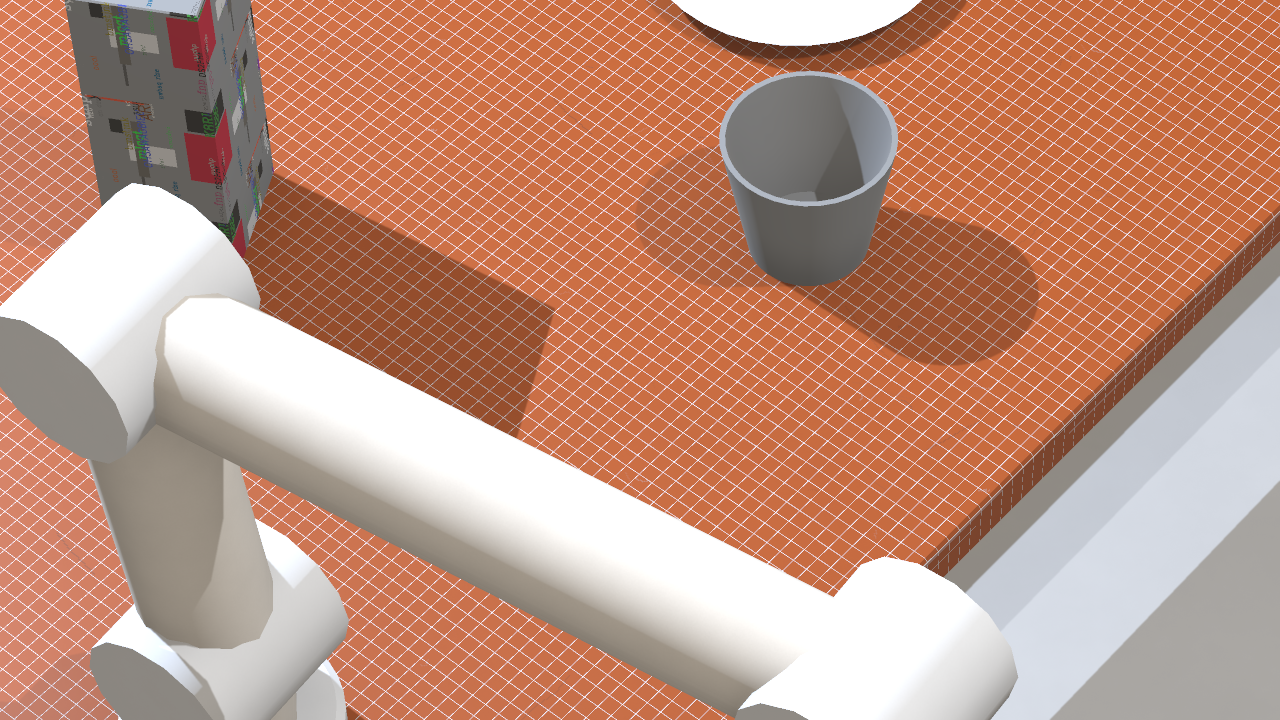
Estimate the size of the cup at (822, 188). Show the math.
Real size ≈ 10.6 cm
Endpoints: (789, 73), (847, 274)
Size in the image = √((847 - 789)² + (274 - 73)²) = 209 px
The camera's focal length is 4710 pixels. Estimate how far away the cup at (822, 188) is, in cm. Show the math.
Distance = focal length · real size / size in the image = 4710 · 10.6 / 209 = 238.9 cm
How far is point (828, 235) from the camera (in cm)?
234.4
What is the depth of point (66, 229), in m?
2.42
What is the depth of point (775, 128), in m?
2.39
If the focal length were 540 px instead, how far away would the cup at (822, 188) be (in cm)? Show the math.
Distance = focal length · real size / size in the image = 540 · 10.6 / 209 = 27.4 cm
